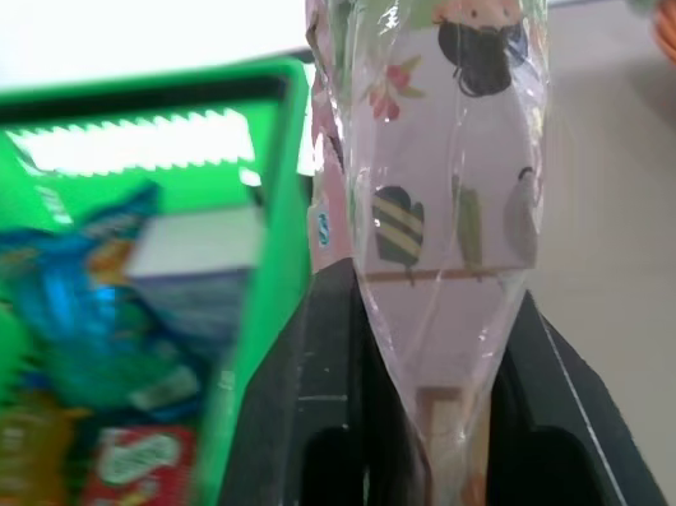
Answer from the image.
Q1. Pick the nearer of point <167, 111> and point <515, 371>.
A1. point <515, 371>

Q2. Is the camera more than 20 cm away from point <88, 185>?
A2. yes

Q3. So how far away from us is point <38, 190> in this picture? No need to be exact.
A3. It's 29 cm away.

